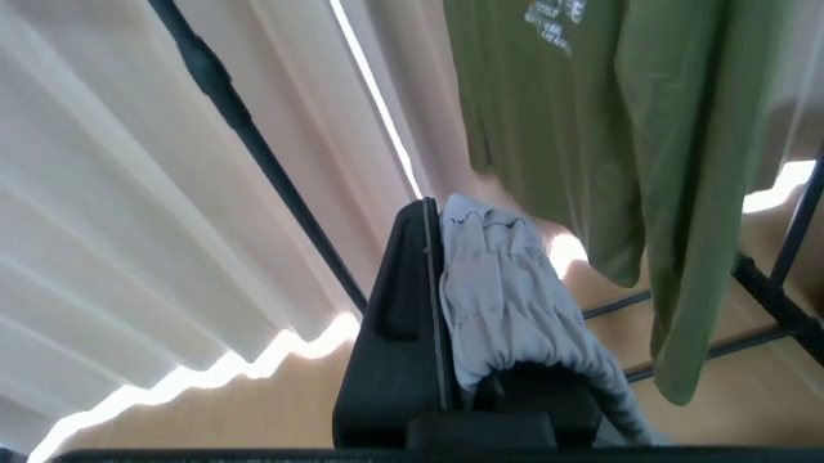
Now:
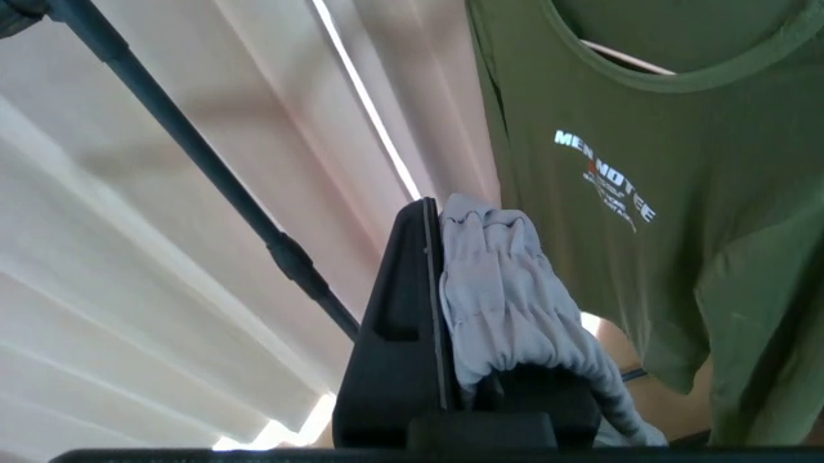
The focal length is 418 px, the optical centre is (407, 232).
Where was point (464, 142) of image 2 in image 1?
[421, 21]
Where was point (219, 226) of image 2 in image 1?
[157, 90]
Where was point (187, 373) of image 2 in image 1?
[131, 281]
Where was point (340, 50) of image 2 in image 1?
out of view
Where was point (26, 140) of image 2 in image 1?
out of view
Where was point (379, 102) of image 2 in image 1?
out of view
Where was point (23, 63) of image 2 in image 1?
out of view
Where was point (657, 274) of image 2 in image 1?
[597, 90]
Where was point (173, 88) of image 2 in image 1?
out of view
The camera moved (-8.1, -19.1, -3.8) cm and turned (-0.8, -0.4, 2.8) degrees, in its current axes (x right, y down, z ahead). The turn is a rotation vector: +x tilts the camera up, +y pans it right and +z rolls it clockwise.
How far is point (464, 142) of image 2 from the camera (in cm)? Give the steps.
Match in image 1: (421, 21)
Lens distortion: small
Without the rotation = (421, 21) rotated by (0.8, 0.4, -2.8) degrees = (413, 13)
Disparity in y = 13 − 142 = -129 px
Pixels from centre = 13 − 232 = -219 px
Depth = (focal length × move down − pixels from centre × move ahead) ÷ disparity = (418 × (-19.1) − (-219) × (-3.8)) ÷ (-129) = (-7983.8 − 832.2) ÷ (-129) = -8816 ÷ (-129) = 68.3 cm
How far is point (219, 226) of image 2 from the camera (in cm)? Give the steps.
Match in image 1: (157, 90)
Lens distortion: small
Without the rotation = (157, 90) rotated by (0.8, 0.4, -2.8) degrees = (153, 96)
Disparity in y = 96 − 226 = -130 px
Pixels from centre = 96 − 232 = -136 px
Depth = (focal length × move down − pixels from centre × move ahead) ÷ disparity = (418 × (-19.1) − (-136) × (-3.8)) ÷ (-130) = (-7983.8 − 516.8) ÷ (-130) = -8500.6 ÷ (-130) = 65.4 cm
